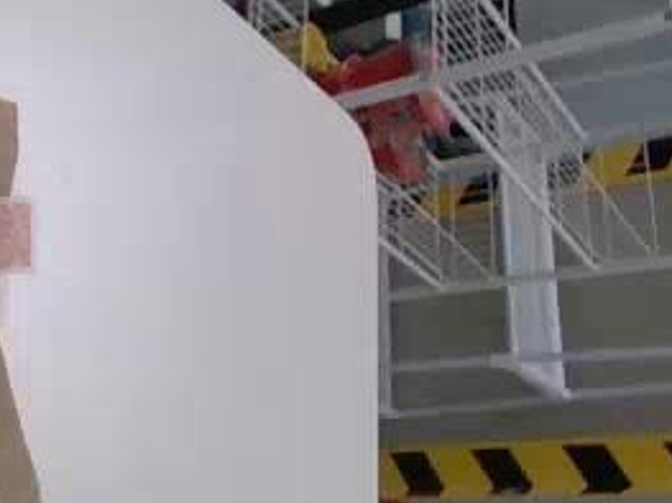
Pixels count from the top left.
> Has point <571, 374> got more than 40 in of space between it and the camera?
Yes
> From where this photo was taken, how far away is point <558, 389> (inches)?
80.2 in
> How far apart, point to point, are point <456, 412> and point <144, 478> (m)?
1.893 m
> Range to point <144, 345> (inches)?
16.2 in
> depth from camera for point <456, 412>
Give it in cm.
224.7 cm
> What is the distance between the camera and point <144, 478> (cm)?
39.8 cm
